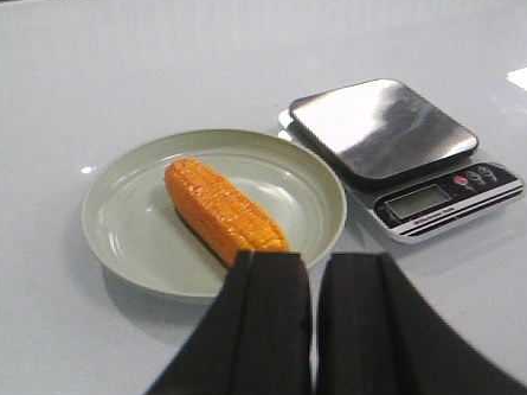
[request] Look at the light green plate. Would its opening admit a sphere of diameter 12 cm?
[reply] Yes.
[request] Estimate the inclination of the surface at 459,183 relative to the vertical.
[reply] 87 deg.
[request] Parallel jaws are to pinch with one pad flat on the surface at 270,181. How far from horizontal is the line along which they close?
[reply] 83 deg.
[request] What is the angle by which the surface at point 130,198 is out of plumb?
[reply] 72 deg.
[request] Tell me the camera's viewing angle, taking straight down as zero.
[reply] 50 deg.
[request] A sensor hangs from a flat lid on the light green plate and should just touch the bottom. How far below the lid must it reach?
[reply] 2 cm.
